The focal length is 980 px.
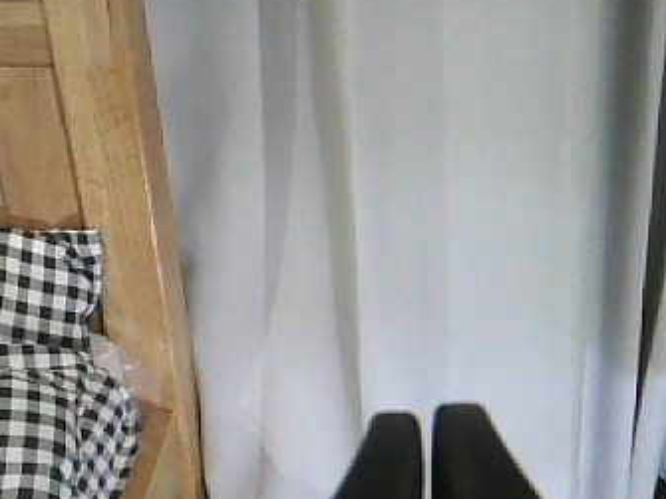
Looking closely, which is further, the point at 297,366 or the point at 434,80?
the point at 297,366

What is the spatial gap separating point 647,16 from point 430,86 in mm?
234

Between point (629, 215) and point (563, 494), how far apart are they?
31.4cm

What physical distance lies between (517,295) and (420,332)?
0.105 metres

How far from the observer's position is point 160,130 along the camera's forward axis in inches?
34.73

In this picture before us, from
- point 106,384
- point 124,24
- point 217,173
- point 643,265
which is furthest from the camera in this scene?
point 643,265

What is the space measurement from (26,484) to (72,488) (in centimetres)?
4.4

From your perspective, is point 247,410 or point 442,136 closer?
point 442,136

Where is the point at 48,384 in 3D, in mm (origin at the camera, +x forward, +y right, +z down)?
(805, -221, 106)

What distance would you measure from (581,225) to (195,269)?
383mm

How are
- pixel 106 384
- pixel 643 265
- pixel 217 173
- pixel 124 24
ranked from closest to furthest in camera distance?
1. pixel 124 24
2. pixel 106 384
3. pixel 217 173
4. pixel 643 265

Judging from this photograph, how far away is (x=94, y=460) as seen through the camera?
2.660ft

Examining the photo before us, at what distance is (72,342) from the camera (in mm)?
883

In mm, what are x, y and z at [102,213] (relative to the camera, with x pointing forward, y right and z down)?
(874, -197, -31)

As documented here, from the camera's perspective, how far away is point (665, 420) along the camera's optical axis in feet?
3.928

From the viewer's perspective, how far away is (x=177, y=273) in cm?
95.0

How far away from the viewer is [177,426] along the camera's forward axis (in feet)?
3.224

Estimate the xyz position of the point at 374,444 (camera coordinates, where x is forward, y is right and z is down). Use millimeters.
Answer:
(106, 5, 21)

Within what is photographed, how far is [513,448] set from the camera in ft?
3.452

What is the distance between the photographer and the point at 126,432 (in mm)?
873

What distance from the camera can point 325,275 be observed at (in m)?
0.979

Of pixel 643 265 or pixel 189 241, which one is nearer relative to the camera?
pixel 189 241

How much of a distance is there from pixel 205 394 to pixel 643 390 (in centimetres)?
53.0
